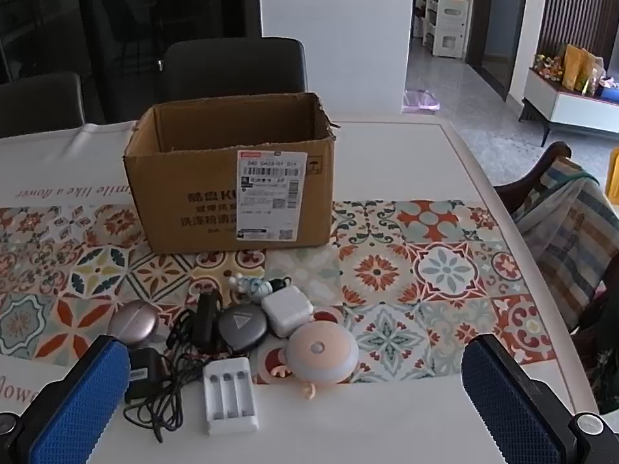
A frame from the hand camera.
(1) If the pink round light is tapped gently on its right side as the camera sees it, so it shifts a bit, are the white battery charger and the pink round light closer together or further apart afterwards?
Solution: Closer together
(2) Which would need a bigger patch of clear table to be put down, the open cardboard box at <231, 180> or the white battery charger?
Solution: The open cardboard box
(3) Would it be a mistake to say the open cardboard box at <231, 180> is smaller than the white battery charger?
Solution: Yes
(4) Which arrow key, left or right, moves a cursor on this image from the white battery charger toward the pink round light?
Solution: Right
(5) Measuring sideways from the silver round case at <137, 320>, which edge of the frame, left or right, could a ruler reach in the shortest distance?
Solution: Left
